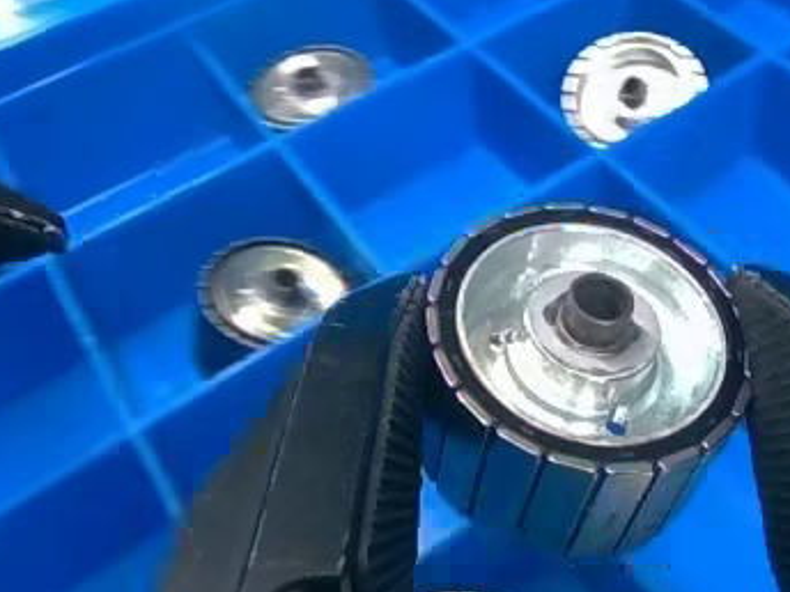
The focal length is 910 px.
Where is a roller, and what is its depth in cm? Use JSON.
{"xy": [582, 377], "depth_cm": 8.9}
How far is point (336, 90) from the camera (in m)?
0.241
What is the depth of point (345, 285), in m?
0.205
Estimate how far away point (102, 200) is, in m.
0.248
